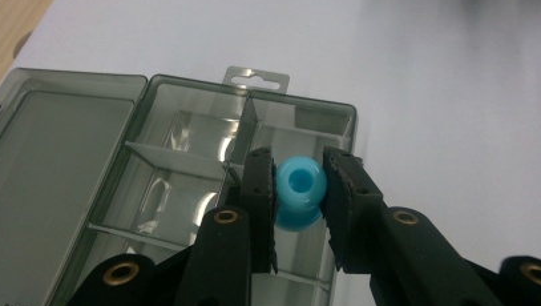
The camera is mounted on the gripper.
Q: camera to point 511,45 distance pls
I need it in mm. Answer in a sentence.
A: It's roughly 225mm from the lens.
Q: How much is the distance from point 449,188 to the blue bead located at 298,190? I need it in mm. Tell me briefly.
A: 140mm or so.
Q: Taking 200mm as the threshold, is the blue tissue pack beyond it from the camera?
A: I can't find the blue tissue pack in this picture.
